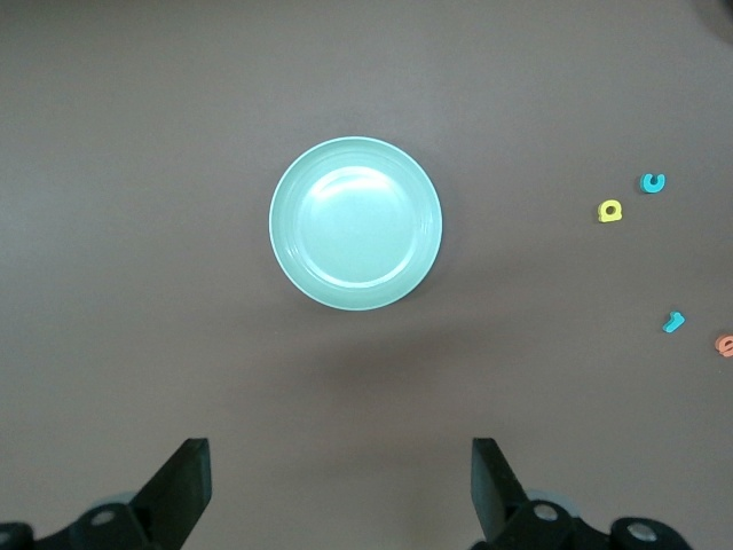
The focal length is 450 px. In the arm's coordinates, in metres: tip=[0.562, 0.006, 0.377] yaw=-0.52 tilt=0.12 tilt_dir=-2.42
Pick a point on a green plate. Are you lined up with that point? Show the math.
Green plate: pixel (355, 209)
Spot straight below the gripper: (373, 267)
Error right in the image ≈ -0.020 m
Error up in the image ≈ 0.069 m
Image right, in the arm's axes = (cos(yaw), sin(yaw)) = (cos(-0.52), sin(-0.52)) = (0.868, -0.497)
Image up, in the arm's axes = (-sin(yaw), cos(yaw)) = (0.497, 0.868)
Move = error right · image right + error up · image up = -0.020 · (0.868, -0.497) + 0.069 · (0.497, 0.868) = (0.017, 0.070) m
Target = tip + move = (0.562, 0.006) + (0.017, 0.070) = (0.579, 0.076) m
Distance to move = √(0.017² + 0.070²) = 0.072 m
Lined up (within 0.02 m)? 0.072 ≥ 0.02, so no
